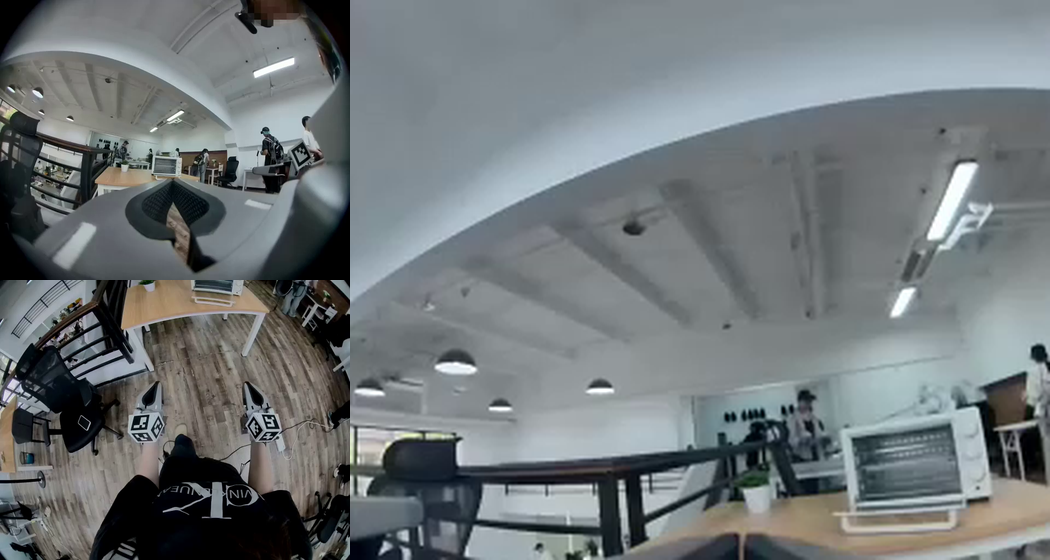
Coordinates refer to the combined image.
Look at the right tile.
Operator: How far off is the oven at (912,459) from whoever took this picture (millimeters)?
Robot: 835 mm
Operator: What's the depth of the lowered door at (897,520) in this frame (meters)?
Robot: 0.660 m
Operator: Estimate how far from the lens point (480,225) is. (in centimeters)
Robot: 178.3 cm
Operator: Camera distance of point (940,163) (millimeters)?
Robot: 3215 mm
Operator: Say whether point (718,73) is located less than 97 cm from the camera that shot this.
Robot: no
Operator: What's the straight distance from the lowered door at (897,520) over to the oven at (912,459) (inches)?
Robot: 9.2 in
